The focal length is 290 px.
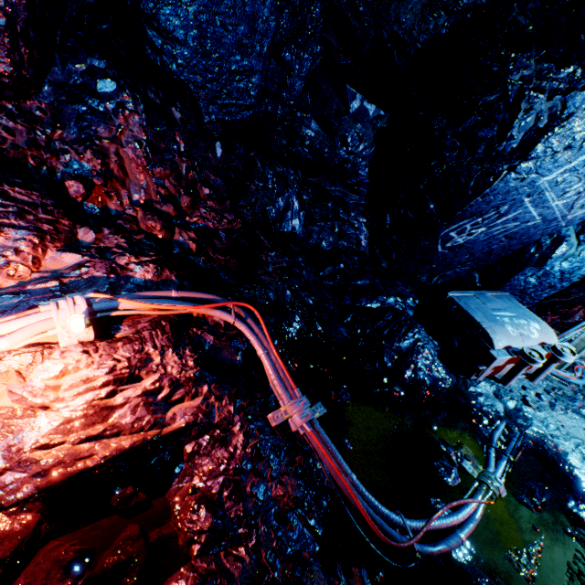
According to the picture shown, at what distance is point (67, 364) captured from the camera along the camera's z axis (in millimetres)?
1916

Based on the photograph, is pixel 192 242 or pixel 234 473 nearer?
pixel 234 473

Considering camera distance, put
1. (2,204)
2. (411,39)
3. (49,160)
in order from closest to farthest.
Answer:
1. (2,204)
2. (411,39)
3. (49,160)

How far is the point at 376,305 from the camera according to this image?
426 cm

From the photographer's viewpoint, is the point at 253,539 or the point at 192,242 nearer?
the point at 253,539

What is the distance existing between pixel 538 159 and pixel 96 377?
174 inches

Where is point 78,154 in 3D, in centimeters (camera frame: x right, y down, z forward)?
(-197, -127, 268)

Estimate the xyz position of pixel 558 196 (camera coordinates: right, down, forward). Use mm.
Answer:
(3222, -1159, 3549)

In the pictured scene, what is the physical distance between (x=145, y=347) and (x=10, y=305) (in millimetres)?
1003

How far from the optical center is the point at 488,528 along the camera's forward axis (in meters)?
2.35

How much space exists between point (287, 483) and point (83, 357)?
165 centimetres

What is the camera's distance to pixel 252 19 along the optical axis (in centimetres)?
249

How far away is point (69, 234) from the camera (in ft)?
8.25

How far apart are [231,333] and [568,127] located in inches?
143

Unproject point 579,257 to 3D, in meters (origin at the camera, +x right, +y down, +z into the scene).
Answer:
(4.17, -0.51, 4.25)

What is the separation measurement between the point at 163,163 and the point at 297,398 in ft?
8.59

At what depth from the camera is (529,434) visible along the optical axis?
11.1ft

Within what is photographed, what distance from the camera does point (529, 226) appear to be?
4.05 m

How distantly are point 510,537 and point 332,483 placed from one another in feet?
5.15

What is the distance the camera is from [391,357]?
144 inches

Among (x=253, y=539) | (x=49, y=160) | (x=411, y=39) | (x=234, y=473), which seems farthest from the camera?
(x=49, y=160)

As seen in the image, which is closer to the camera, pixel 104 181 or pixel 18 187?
pixel 18 187

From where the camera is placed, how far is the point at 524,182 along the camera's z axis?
3.26m
